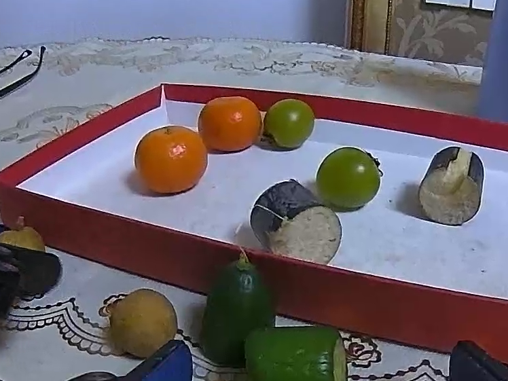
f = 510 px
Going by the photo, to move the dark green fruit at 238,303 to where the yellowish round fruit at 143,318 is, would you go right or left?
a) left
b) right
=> a) left
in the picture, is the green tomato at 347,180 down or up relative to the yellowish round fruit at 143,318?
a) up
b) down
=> a) up
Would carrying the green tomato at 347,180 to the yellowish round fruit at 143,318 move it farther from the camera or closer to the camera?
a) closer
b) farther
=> a) closer
